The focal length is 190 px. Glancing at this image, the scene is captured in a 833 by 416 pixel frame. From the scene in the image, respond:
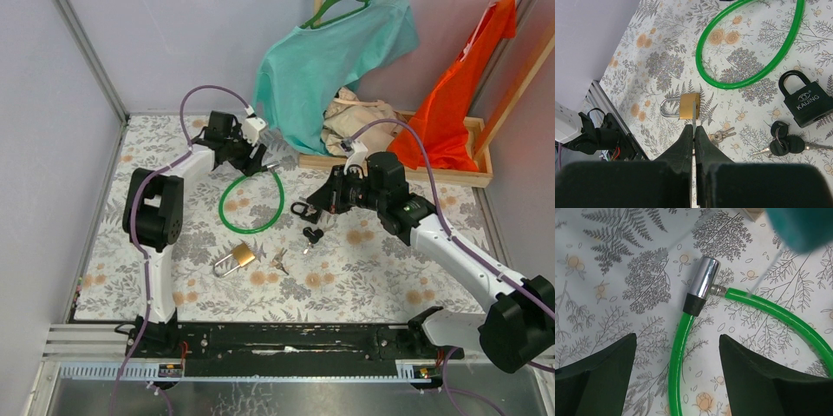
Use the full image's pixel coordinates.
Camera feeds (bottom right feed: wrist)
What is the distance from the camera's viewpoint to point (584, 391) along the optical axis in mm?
67

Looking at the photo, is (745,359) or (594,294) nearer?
(745,359)

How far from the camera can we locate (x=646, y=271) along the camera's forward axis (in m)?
0.195

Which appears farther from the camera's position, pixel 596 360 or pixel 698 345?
pixel 698 345

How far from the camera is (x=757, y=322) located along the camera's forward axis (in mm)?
200

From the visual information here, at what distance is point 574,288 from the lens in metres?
0.193

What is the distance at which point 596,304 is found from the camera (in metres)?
0.194

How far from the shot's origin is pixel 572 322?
19.3cm

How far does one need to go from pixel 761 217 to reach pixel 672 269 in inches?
4.20

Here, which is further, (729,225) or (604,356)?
(729,225)

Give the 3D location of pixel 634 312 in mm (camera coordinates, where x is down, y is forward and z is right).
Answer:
(0, 195, -64)

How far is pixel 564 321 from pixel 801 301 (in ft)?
0.834

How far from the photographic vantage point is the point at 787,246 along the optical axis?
200 millimetres

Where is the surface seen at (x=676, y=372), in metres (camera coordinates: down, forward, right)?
(0.062, 0.189, -0.018)

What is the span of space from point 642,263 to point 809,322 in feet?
0.608

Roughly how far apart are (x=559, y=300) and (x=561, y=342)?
0.046m

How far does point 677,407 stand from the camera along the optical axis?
192 mm

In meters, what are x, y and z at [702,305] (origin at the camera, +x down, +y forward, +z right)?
(-0.007, 0.183, 0.008)

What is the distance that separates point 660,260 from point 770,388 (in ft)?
0.538

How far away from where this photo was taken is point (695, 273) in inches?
7.18

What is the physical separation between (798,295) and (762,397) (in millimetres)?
158
